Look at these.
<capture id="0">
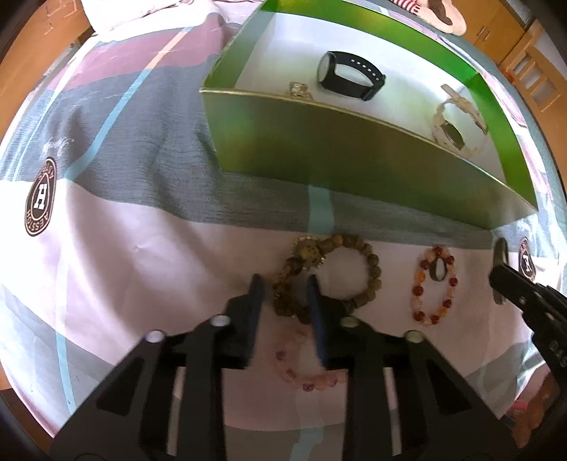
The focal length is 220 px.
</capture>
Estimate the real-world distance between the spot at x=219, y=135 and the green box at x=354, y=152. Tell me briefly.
About 68 millimeters.
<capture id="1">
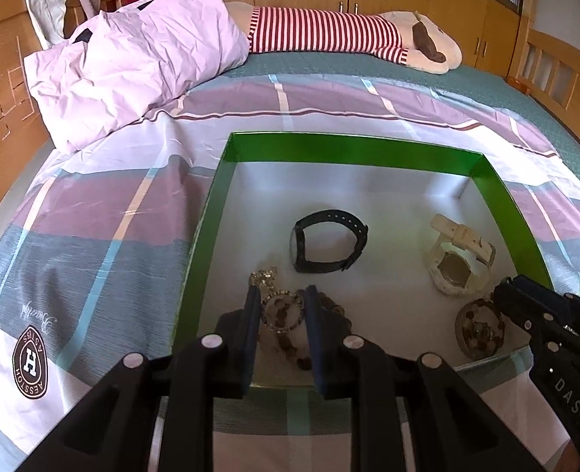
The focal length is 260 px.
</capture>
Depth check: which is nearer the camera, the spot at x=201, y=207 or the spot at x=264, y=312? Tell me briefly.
The spot at x=264, y=312 is nearer.
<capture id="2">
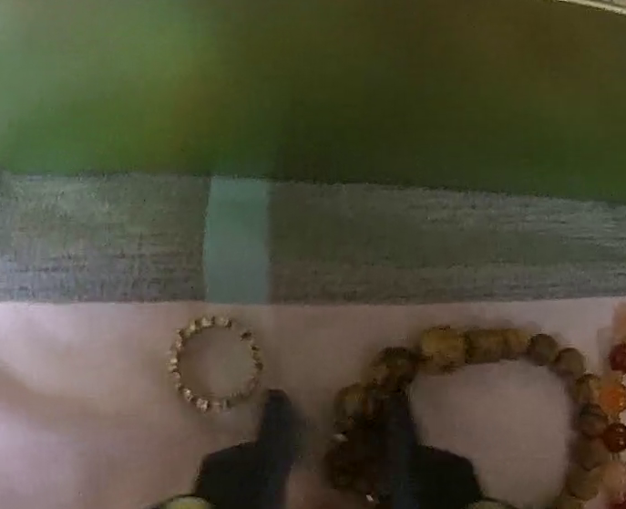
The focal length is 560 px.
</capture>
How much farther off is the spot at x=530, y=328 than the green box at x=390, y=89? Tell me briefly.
The spot at x=530, y=328 is farther by 27 millimeters.
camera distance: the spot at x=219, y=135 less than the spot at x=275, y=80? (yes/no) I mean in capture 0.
yes
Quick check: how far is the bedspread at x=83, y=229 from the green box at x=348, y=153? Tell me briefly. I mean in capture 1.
About 321 millimeters.
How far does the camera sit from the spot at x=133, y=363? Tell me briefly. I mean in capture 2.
Its depth is about 125 millimeters.
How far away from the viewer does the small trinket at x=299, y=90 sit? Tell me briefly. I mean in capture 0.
I'd say 151 millimeters.
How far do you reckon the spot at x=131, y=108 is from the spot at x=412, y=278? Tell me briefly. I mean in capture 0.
They're about 281 millimeters apart.
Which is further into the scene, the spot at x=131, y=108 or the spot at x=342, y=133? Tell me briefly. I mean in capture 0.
The spot at x=131, y=108 is the farther one.
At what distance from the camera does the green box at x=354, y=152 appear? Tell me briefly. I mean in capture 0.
Depth: 100 millimeters.
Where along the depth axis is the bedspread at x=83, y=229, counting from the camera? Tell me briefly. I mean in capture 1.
Its depth is about 246 millimeters.
